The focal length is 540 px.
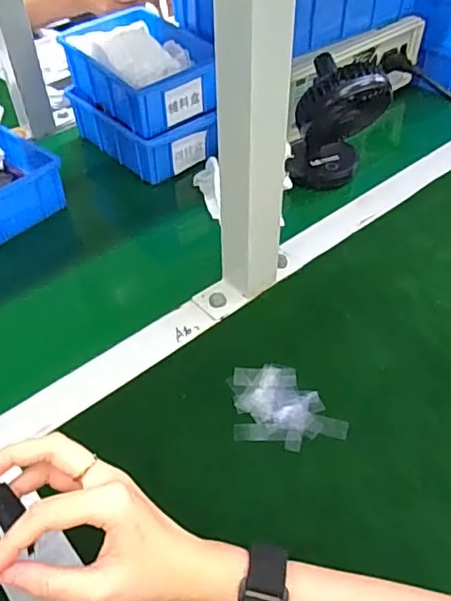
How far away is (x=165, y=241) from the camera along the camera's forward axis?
757 millimetres

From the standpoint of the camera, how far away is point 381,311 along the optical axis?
0.53 metres

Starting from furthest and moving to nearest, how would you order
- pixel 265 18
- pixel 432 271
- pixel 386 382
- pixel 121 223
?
pixel 121 223, pixel 432 271, pixel 386 382, pixel 265 18

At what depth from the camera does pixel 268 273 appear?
1.740 ft

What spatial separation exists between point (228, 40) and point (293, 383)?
0.870 ft

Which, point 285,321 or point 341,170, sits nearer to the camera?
point 285,321

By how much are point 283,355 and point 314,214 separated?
285mm

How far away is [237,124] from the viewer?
421 mm

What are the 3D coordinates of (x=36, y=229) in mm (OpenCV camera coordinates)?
(-229, -85, 656)

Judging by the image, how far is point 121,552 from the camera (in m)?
0.28

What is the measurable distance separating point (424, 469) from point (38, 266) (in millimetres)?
488

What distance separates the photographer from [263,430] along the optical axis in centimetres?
43.1

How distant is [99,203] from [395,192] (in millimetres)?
383

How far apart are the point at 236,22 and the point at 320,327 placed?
26.0cm

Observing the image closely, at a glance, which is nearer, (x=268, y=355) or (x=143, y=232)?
(x=268, y=355)

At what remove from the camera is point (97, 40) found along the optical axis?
68.7 cm

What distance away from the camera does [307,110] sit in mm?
596

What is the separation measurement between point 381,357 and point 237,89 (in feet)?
0.83

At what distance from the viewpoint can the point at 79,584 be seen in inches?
10.52

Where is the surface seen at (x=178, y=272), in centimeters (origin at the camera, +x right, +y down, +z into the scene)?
(-6.9, -4.0, 78.8)

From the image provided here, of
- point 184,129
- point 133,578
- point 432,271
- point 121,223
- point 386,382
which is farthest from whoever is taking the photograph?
point 121,223

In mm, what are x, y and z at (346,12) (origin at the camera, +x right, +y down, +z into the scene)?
(151, -361, 719)
